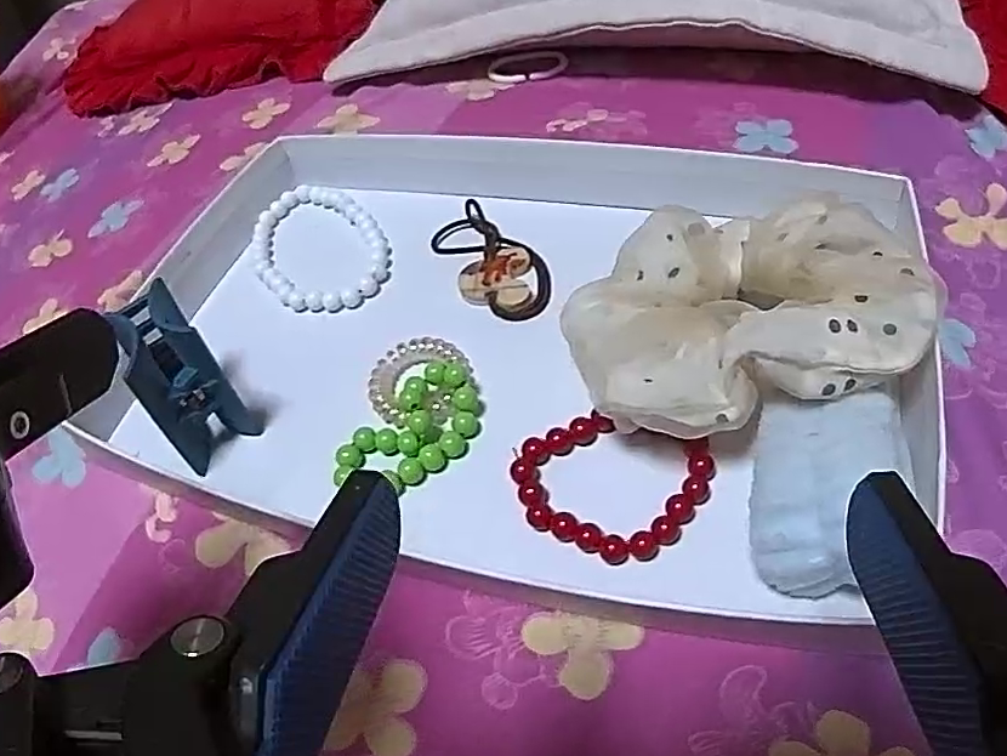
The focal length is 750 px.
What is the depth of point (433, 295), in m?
0.333
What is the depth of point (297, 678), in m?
0.075
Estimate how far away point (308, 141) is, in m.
0.390
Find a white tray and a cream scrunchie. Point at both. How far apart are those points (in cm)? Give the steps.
White tray: at (568, 199), depth ≈ 37.3 cm
Cream scrunchie: at (811, 297), depth ≈ 25.2 cm
Gap in the image plane ≈ 10.3 cm
Depth gap = 37.3 − 25.2 = 12.1 cm
Distance = √(gap in the image plane² + depth gap²) = √(10.3² + 12.1²) = 15.9 cm
